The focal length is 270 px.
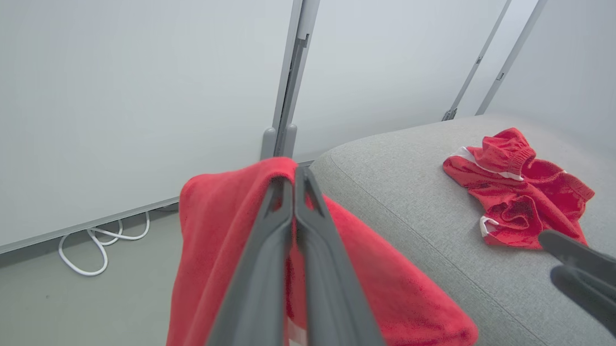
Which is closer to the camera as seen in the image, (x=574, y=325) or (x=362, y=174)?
(x=574, y=325)

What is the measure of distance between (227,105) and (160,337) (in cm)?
50.8

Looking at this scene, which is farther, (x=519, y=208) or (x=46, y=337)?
(x=46, y=337)

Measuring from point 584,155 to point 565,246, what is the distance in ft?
3.029

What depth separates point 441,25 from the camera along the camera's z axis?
0.974 meters

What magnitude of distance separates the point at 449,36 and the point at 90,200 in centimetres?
127.9

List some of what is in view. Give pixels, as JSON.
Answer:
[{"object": "red cloth", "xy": [384, 293]}]

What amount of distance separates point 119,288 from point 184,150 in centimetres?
33.0

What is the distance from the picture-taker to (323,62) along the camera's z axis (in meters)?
0.759

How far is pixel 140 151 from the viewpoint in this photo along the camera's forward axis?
57.9 cm

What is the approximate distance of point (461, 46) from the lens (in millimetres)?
1142

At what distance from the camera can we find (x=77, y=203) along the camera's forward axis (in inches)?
21.88

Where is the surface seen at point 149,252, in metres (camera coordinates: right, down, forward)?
(-0.385, 0.195, 0.657)

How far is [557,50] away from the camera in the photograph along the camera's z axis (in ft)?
3.532

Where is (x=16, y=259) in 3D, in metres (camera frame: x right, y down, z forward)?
(-0.641, 0.194, 0.561)

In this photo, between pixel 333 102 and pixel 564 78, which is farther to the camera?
pixel 564 78

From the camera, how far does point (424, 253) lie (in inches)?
15.47

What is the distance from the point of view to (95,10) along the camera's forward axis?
394 millimetres
